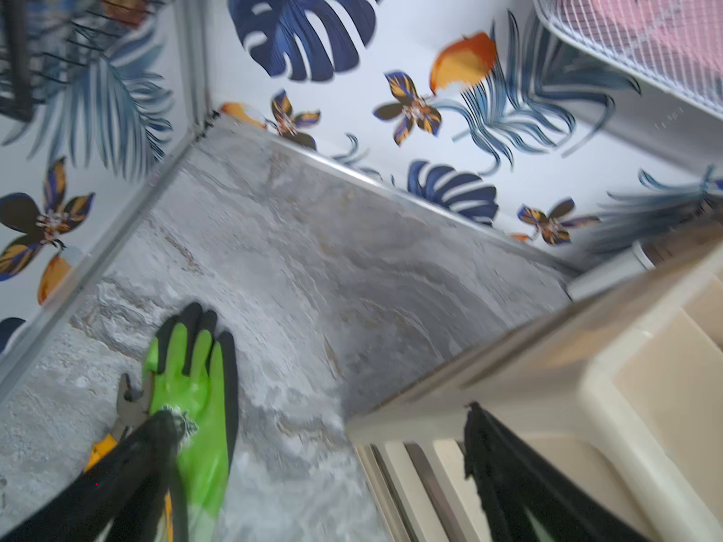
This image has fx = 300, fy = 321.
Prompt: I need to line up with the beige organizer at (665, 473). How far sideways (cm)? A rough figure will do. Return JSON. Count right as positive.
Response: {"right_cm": 12}

